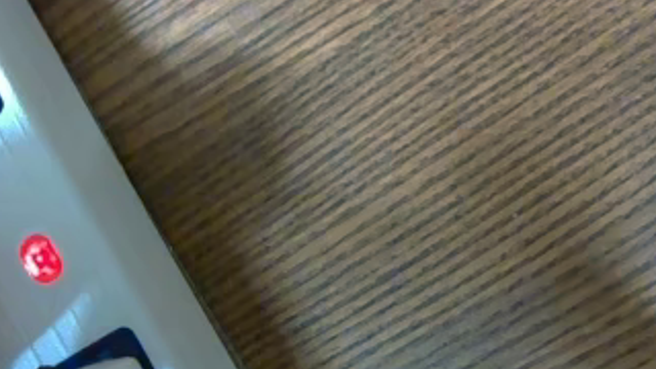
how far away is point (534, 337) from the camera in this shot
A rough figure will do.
Depth: 4 in.
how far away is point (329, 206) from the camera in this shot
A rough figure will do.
Depth: 5 in.
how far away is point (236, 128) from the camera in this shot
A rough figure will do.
Depth: 5 in.
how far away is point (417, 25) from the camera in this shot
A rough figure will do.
Depth: 4 in.
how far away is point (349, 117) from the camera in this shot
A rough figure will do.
Depth: 4 in.
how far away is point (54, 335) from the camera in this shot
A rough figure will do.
Depth: 4 in.
